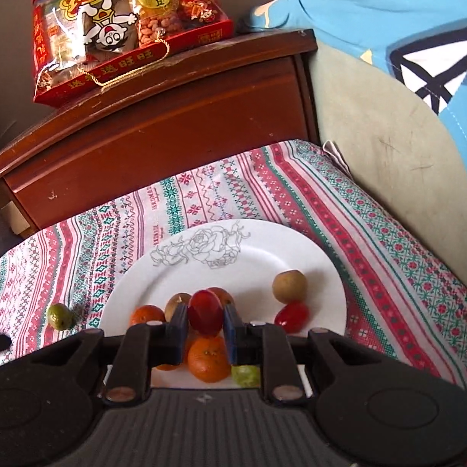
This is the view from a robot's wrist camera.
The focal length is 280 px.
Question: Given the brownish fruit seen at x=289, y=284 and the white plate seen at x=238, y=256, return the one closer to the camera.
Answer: The brownish fruit.

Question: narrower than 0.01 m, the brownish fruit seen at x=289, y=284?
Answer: Nope.

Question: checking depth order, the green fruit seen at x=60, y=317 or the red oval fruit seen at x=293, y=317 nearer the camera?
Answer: The red oval fruit.

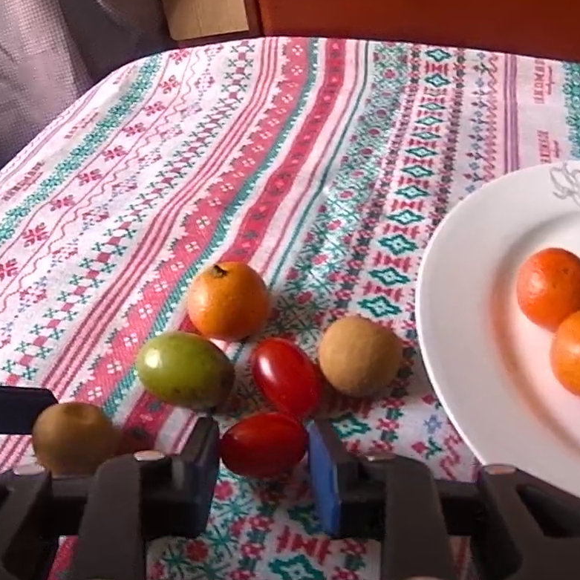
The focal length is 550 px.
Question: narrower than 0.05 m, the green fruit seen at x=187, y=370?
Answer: Yep.

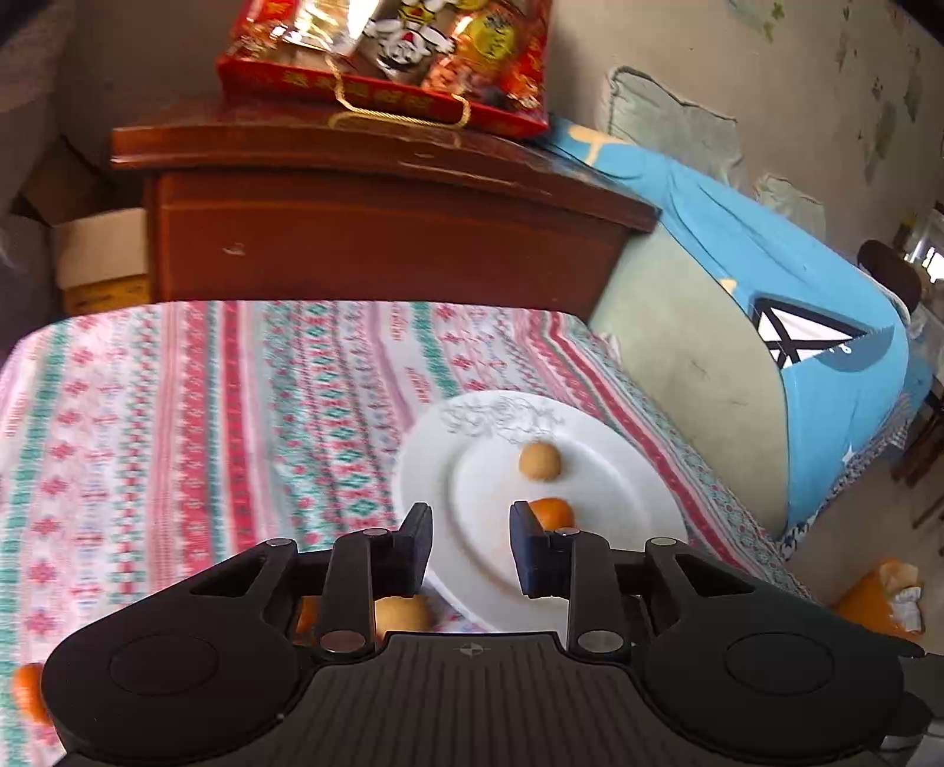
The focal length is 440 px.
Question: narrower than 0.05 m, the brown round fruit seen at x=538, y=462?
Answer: Yep.

